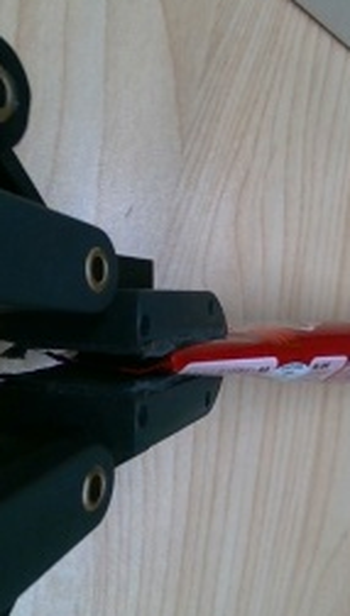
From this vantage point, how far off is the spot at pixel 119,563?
Seen from the camera, the spot at pixel 119,563 lies at a depth of 0.131 m.

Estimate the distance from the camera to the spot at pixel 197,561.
Seen from the camera, the spot at pixel 197,561 lies at a depth of 0.144 m.

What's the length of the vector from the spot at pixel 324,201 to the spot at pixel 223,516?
A straight line from the spot at pixel 324,201 to the spot at pixel 223,516 would be 0.101 m long.

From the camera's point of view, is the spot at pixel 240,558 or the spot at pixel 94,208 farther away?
From the camera's viewpoint, the farther of the spot at pixel 94,208 and the spot at pixel 240,558 is the spot at pixel 240,558.

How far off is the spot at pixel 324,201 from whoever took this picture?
The camera is separated from the spot at pixel 324,201 by 0.169 m.

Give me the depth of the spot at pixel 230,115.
The distance between the camera and the spot at pixel 230,115 comes out to 0.148 m.

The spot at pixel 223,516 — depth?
The camera depth at the spot at pixel 223,516 is 0.149 m.

